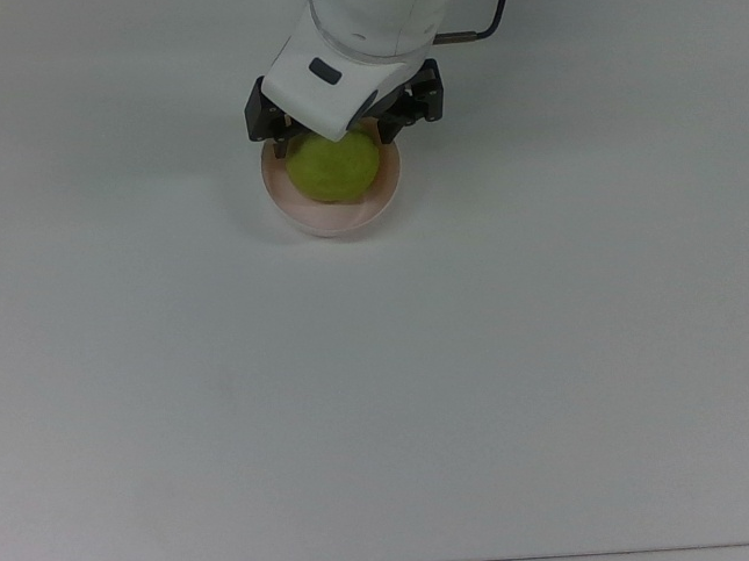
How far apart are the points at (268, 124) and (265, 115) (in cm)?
1.7
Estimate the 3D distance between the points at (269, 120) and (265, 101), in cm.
2.4
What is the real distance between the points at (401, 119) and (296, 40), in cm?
18.1
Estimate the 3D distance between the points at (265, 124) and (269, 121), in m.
0.006
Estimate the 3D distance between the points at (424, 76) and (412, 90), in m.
0.01
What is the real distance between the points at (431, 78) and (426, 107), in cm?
3.2
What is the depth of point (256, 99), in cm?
78.8
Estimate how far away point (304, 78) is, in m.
0.67
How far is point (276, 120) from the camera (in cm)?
81.8
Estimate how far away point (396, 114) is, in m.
0.81
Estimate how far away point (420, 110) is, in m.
0.82
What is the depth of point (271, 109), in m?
0.77
